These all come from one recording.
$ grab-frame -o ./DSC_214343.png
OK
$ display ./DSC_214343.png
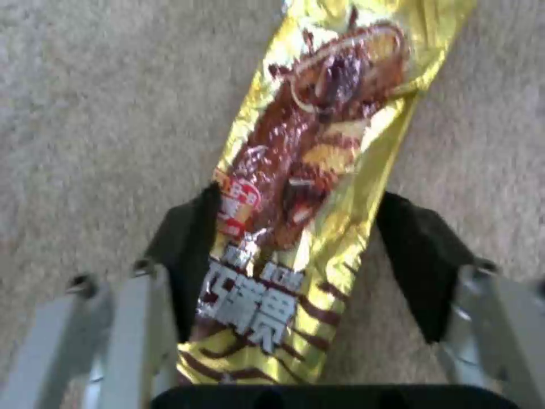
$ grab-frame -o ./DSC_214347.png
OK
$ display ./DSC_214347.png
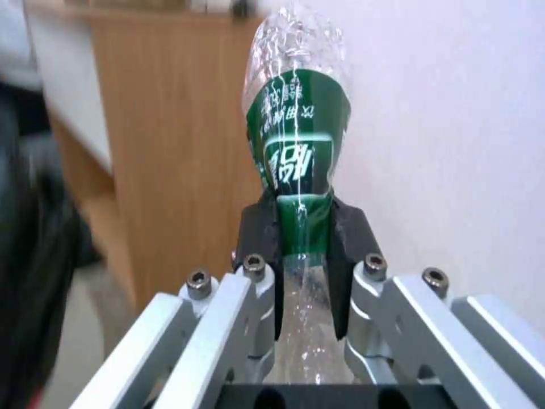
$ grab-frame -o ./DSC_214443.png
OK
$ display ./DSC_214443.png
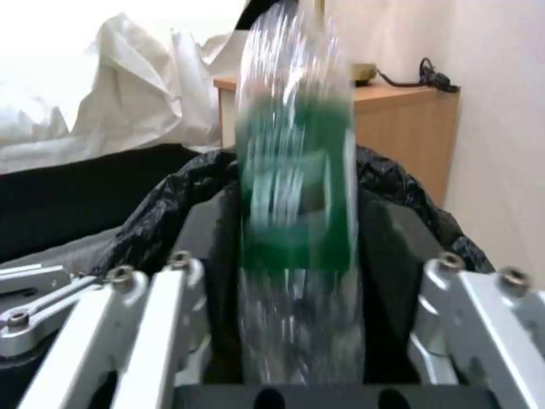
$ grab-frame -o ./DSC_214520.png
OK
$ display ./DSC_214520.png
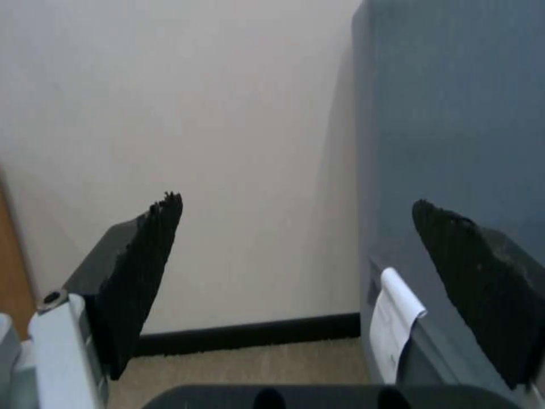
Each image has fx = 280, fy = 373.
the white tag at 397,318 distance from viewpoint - 0.279 metres
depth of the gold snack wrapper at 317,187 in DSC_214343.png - 0.121 metres
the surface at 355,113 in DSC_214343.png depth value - 0.126 metres
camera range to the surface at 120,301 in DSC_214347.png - 0.562 metres
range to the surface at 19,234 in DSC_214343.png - 0.133 metres
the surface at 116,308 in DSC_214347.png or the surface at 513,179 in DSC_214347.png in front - The surface at 513,179 in DSC_214347.png
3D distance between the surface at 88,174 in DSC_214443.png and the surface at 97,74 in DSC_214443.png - 0.209 metres
